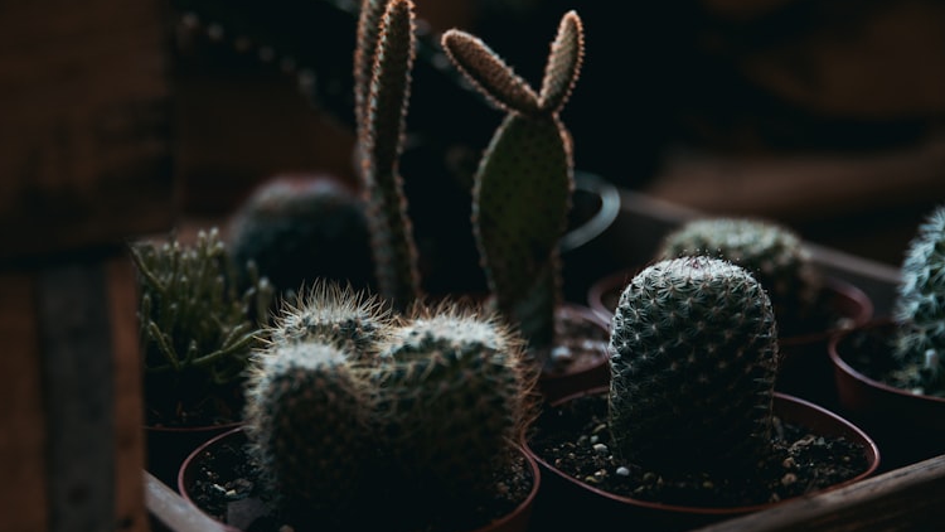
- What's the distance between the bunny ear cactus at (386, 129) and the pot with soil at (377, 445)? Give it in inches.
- Approx. 4.3 inches.
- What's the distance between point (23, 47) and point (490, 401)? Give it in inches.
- Approx. 5.5 inches.
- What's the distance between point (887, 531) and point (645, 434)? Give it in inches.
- Approx. 2.5 inches.
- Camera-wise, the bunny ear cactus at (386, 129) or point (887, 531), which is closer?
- Point (887, 531).
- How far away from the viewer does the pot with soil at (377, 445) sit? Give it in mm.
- Approx. 429 millimeters.
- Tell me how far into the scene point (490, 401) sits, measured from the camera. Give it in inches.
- Approx. 16.4 inches.
